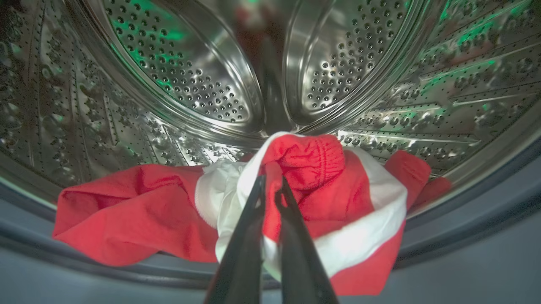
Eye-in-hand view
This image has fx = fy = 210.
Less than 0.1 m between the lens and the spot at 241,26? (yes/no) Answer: no
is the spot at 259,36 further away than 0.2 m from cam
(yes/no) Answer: yes
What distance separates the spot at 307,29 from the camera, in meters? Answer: 0.318 m
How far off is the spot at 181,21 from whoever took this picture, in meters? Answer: 0.307 m
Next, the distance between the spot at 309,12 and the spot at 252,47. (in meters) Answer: 0.103 m
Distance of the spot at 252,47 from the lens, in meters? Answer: 0.342 m
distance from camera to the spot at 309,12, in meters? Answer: 0.303 m
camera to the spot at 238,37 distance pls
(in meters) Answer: 0.333 m
